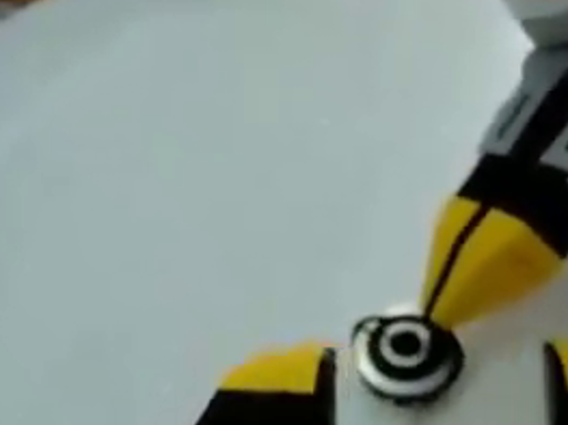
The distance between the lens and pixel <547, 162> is 5 inches.
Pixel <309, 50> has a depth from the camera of 16 inches.
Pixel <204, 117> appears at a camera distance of 14 inches.
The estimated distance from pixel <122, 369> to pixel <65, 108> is 12 inches.
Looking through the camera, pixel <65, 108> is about 17 inches away.
